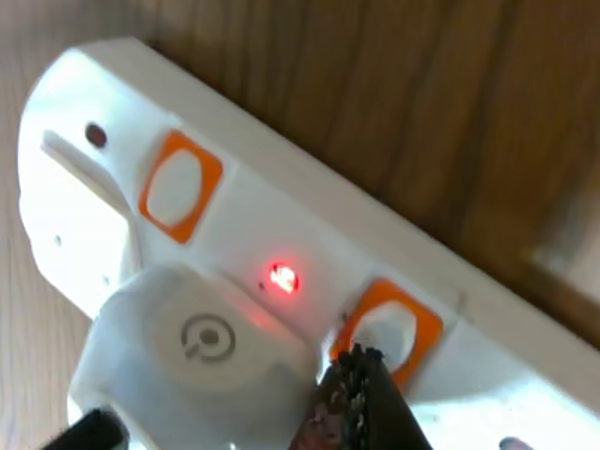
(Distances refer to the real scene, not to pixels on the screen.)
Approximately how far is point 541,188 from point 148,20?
100 millimetres

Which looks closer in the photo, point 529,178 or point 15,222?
point 529,178

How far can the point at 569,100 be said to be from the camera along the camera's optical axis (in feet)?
0.256

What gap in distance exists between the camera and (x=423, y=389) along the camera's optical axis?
92 millimetres

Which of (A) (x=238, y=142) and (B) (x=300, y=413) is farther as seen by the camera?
(A) (x=238, y=142)

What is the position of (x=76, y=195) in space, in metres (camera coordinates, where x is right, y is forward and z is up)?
(-0.052, 0.117, 0.007)

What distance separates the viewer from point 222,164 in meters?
0.100

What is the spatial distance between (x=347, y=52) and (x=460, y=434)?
0.255 feet

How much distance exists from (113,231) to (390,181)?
0.214 ft

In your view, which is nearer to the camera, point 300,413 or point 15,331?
point 300,413

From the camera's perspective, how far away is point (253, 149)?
0.338ft

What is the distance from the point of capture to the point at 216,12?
11.1 centimetres

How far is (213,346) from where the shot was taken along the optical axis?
0.261ft

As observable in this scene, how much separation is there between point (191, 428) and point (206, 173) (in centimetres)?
5.0

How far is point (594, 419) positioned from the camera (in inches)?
3.11

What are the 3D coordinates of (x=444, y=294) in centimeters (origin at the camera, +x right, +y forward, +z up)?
(2.7, 8.9, -1.3)

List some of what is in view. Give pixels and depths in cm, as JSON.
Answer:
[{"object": "strip", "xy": [533, 361], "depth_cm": 8.3}, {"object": "small red light", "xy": [283, 277], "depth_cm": 9.8}]

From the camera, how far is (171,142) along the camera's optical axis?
4.09 inches
